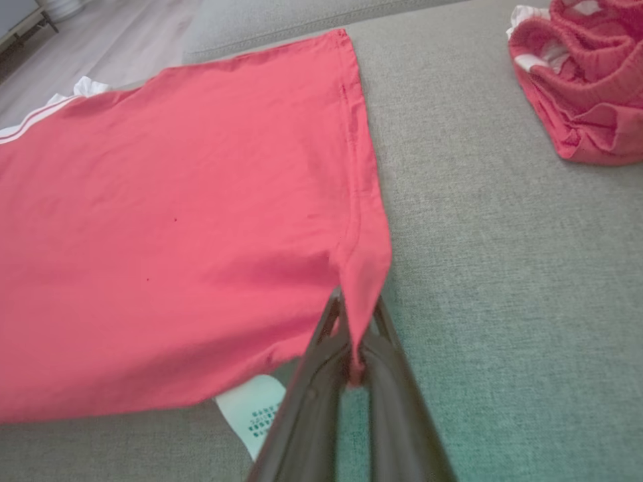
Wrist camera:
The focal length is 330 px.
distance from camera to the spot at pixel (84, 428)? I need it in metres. Approx. 0.159 m
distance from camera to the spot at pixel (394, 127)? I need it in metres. Approx. 0.215 m
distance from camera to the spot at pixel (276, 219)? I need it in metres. Approx. 0.184 m
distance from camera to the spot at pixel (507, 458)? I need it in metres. Approx. 0.110 m
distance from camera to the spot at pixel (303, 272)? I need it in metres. Approx. 0.157 m
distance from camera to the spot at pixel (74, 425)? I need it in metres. Approx. 0.162 m
